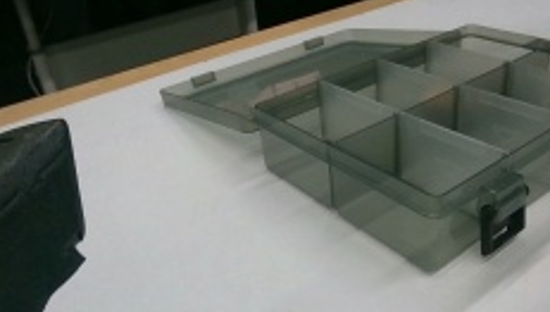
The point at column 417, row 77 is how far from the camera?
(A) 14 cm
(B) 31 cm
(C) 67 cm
B
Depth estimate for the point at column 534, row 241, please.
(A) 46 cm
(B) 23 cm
B
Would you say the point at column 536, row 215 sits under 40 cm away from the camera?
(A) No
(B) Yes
B
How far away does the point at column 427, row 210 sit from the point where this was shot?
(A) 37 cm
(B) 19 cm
B
